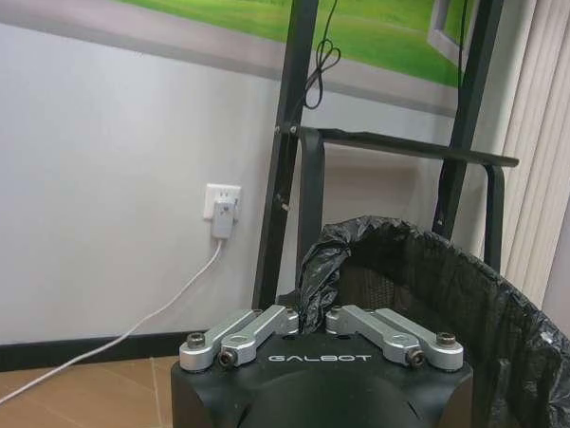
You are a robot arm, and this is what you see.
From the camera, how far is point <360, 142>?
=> Somewhere near 0.661 m.
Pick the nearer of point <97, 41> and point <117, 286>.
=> Point <97, 41>, it seems.
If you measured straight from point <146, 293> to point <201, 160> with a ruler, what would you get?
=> Best guess: 0.333 m.
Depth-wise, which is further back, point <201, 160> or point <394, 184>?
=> Point <394, 184> is the farther one.
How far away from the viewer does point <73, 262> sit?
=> The depth is 0.792 m.
